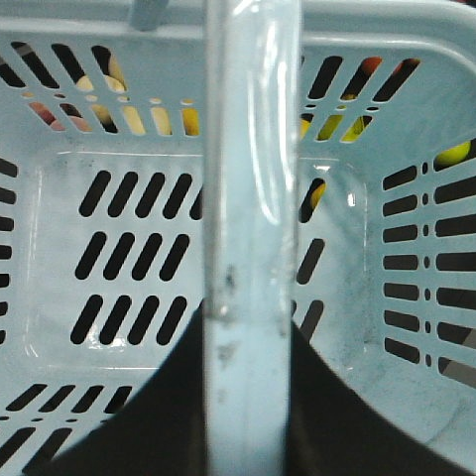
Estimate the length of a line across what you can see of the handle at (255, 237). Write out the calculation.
Real size ≈ 1.5 cm
Edge pixels: (204, 237), (293, 238)
Apparent size = √((293 - 204)² + (238 - 237)²) = 89 px
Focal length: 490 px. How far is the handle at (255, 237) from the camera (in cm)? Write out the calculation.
Depth = focal length × real size / apparent size = 490 × 1.5 / 89 = 8.3 cm
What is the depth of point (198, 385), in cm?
8.0
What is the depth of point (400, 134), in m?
0.27
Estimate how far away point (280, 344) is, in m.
0.08
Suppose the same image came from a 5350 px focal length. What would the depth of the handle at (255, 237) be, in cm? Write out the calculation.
Depth = focal length × real size / apparent size = 5350 × 1.5 / 89 = 90.2 cm
